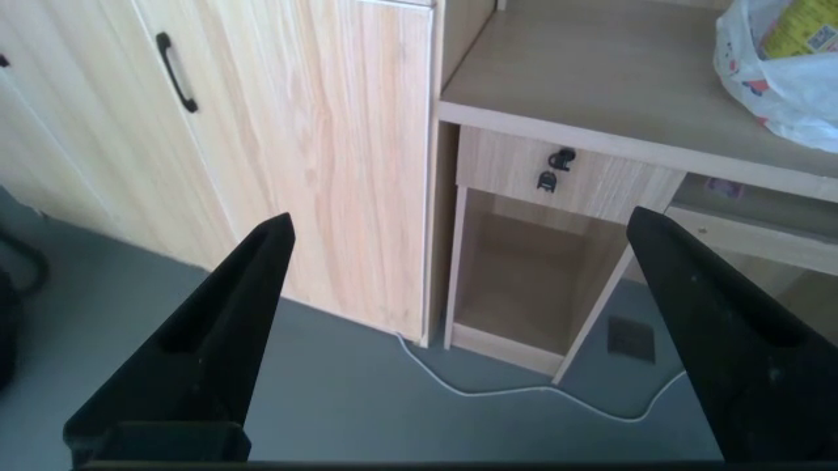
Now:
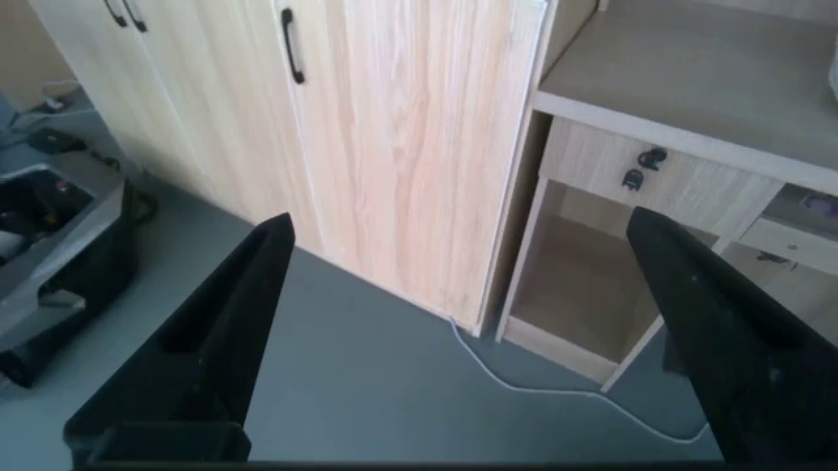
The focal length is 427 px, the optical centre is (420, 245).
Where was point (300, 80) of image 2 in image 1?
[192, 108]
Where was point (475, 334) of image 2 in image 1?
[423, 345]
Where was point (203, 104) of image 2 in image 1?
[94, 141]
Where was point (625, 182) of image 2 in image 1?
[540, 184]
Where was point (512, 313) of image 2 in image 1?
[456, 320]
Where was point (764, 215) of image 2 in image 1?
[672, 203]
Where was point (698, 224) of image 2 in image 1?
[615, 217]
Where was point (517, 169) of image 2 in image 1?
[434, 181]
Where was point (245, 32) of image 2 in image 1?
[123, 61]
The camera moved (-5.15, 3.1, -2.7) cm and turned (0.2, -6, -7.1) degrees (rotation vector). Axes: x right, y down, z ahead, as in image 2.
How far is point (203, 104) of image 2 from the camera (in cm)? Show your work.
Match in image 1: (94, 141)
Lens distortion: too large to triangulate
Depth by eye ≈ 87.7 cm
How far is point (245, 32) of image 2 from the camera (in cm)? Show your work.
Match in image 1: (123, 61)
Lens distortion: too large to triangulate
Depth by eye ≈ 68.9 cm
